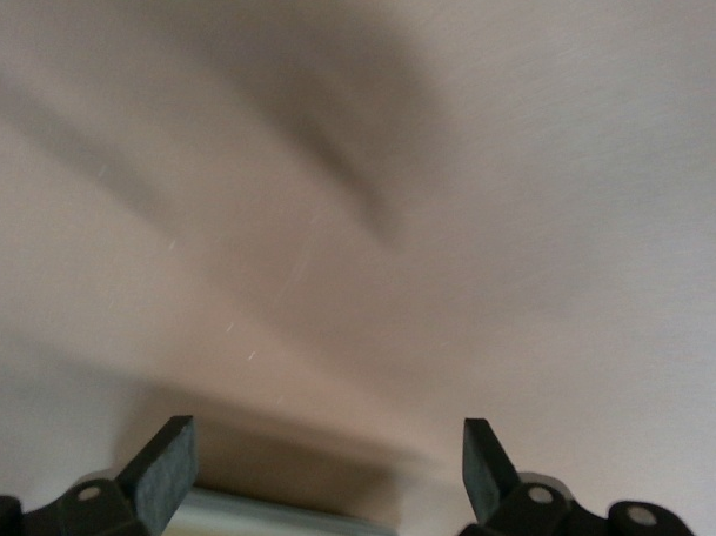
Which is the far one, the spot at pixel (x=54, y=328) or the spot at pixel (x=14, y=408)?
The spot at pixel (x=14, y=408)
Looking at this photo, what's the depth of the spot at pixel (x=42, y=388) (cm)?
About 29.9 centimeters
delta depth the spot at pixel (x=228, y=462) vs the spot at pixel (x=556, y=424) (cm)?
About 7.2 centimeters
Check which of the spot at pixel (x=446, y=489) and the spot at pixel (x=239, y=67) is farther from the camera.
The spot at pixel (x=446, y=489)
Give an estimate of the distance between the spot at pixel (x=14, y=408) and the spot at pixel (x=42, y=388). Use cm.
About 4.4 centimeters
